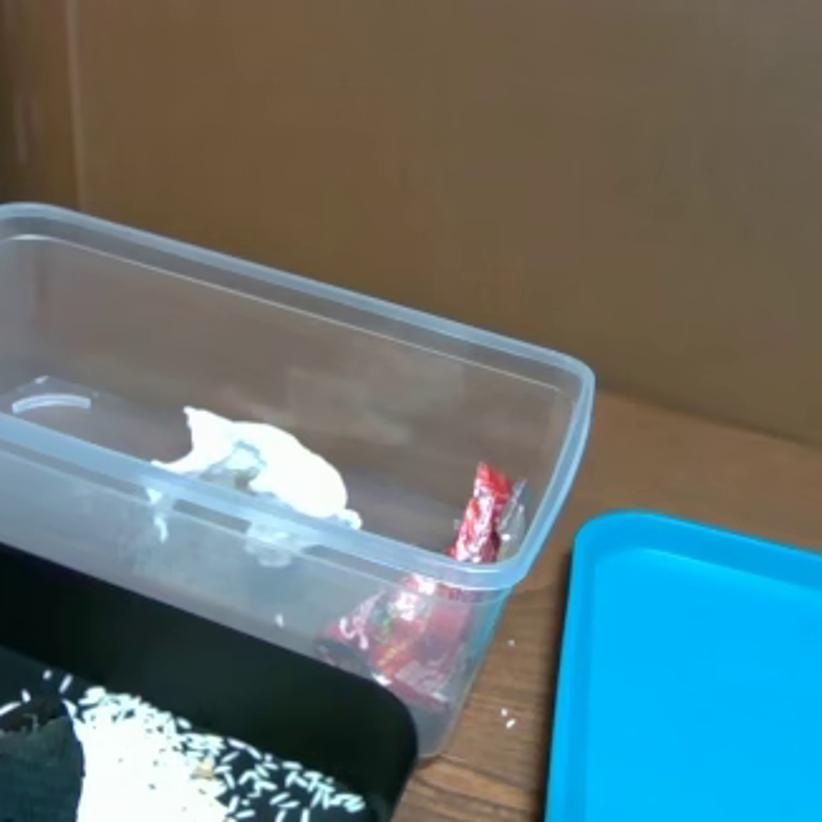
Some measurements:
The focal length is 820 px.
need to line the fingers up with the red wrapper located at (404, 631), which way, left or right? left
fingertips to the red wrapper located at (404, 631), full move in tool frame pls 0.022 m to the left, 0.090 m down, 0.135 m forward
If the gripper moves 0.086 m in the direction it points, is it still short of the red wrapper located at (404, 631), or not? yep
